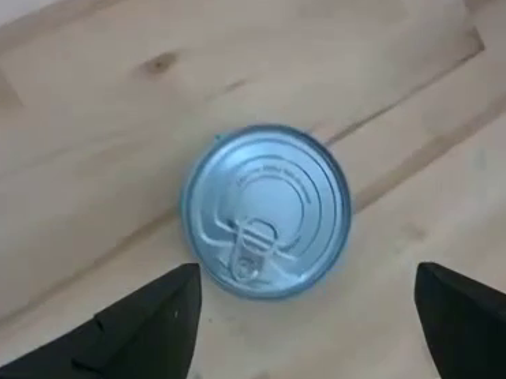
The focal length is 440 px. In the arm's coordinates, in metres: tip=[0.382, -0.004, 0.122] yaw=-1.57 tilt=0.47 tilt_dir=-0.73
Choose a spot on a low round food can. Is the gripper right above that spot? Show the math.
Low round food can: pixel (268, 211)
Where the gripper would land: (223, 241)
Offset right in the image ~ 0.022 m
Offset up in the image ~ 0.014 m
Image right, in the arm's axes = (cos(yaw), sin(yaw)) = (cos(-1.57), sin(-1.57)) = (0.001, -1.000)
Image up, in the arm's axes = (-sin(yaw), cos(yaw)) = (1.000, 0.001)
Move = offset right * image right + offset up * image up = 0.022 * (0.001, -1.000) + 0.014 * (1.000, 0.001) = (0.014, -0.022) m
Target = tip + move = (0.382, -0.004) + (0.014, -0.022) = (0.396, -0.026) m
Distance to move = sqrt(0.014**2 + (-0.022)**2) = 0.026 m
Lined up (within 0.02 m)? 0.026 >= 0.02, so no
